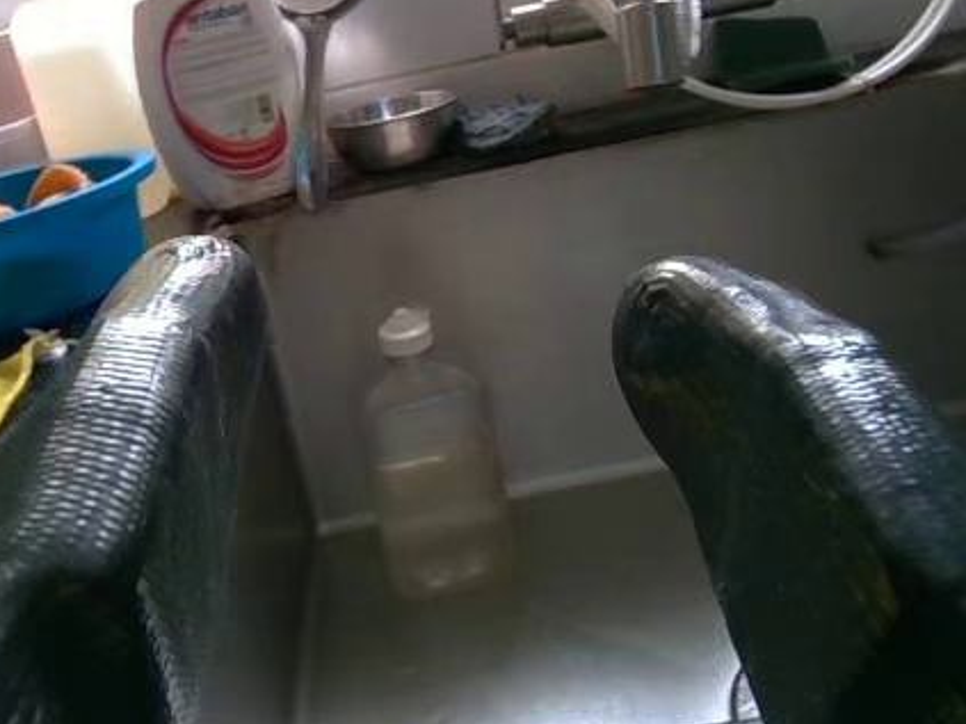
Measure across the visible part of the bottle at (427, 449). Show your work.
True size ≈ 7.1 cm
Edges: (372, 461), (491, 437)
Size in pixels = √((491 - 372)² + (461 - 437)²) = 121 px
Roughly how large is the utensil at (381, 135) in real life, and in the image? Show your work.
True size ≈ 7.5 cm
Edges: (335, 147), (457, 117)
Size in pixels = √((457 - 335)² + (147 - 117)²) = 126 px
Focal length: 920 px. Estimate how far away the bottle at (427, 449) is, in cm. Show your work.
Distance from the camera = focal length × true size / size in pixels = 920 × 7.1 / 121 = 54.0 cm
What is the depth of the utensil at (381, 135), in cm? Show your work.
Distance from the camera = focal length × true size / size in pixels = 920 × 7.5 / 126 = 54.8 cm
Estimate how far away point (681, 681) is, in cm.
43.9
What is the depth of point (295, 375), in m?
0.577
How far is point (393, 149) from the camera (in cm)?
53.9
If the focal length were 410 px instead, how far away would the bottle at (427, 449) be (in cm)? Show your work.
Distance from the camera = focal length × true size / size in pixels = 410 × 7.1 / 121 = 24.1 cm
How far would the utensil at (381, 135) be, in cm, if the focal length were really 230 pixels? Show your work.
Distance from the camera = focal length × true size / size in pixels = 230 × 7.5 / 126 = 13.7 cm
